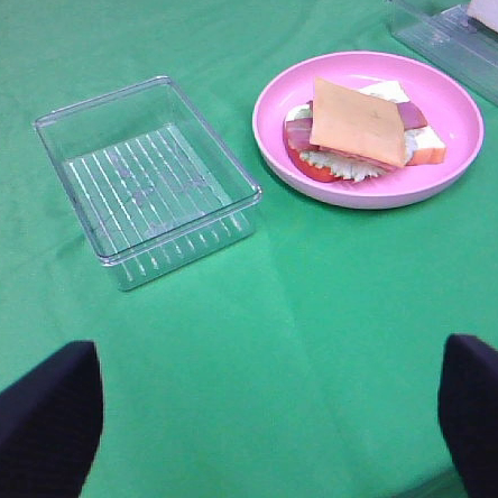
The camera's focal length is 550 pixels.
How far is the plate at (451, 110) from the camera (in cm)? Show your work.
Physical size ~ 20.7 cm
Edges: (254, 129), (482, 129)
Size in the image = 482 - 254 = 228 px
Distance = focal length * physical size / size in the image = 550 * 20.7 / 228 = 49.9 cm
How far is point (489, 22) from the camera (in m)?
0.646
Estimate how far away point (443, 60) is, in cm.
61.0
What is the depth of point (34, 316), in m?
0.419
